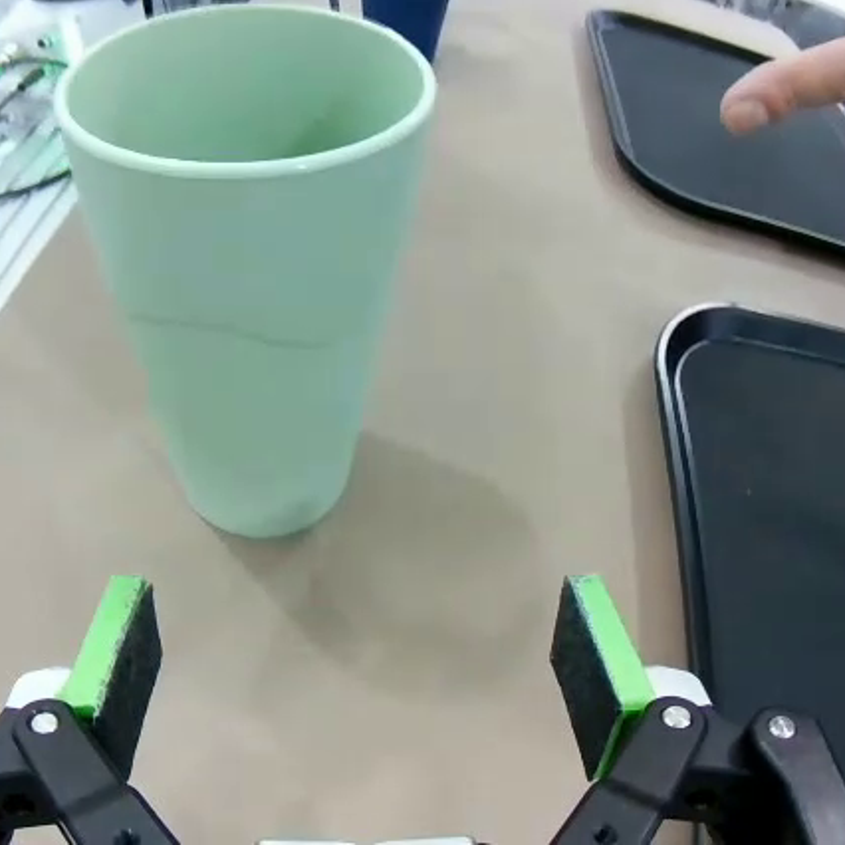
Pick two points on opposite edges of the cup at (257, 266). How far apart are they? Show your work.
Actual size ≈ 7.4 cm
Edges: (90, 232), (389, 294)
Apparent size = √((389 - 90)² + (294 - 232)²) = 305 px
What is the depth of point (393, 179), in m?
0.144
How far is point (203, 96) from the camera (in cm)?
18.9
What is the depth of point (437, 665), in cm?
23.2
